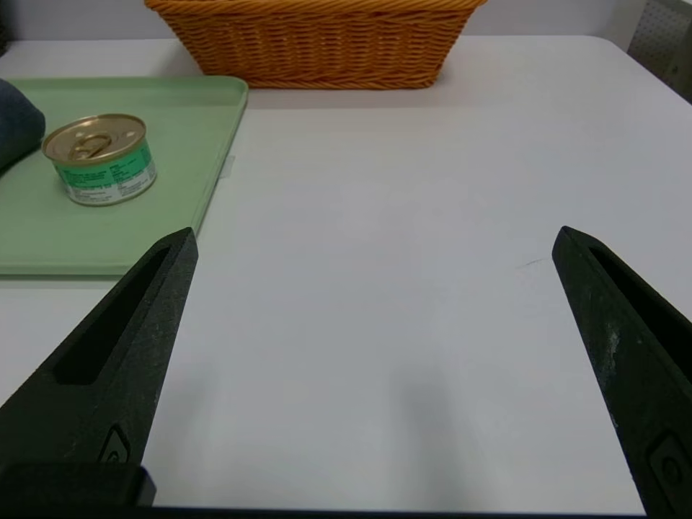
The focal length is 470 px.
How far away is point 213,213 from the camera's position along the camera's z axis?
30.5cm

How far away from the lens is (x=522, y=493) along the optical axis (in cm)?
17.6

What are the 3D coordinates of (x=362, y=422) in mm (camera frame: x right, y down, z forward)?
(7, 69, 197)

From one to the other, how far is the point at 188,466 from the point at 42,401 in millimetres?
131

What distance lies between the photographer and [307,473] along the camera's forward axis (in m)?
0.18

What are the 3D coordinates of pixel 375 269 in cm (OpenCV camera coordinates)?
(1.7, 0.6, 26.5)

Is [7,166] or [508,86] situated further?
[508,86]

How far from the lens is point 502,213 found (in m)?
0.30

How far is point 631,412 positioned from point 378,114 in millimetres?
361

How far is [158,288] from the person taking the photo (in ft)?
0.30

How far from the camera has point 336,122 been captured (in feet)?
1.31

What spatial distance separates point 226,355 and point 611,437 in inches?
6.70

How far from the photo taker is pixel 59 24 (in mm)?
565

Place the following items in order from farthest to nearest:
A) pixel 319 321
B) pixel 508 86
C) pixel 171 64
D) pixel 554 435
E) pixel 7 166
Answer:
pixel 171 64
pixel 508 86
pixel 7 166
pixel 319 321
pixel 554 435

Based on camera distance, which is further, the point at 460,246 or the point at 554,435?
the point at 460,246

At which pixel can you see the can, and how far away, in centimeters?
(99,159), 28.4 centimeters

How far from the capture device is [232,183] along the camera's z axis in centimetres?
33.1

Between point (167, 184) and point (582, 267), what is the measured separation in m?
0.29
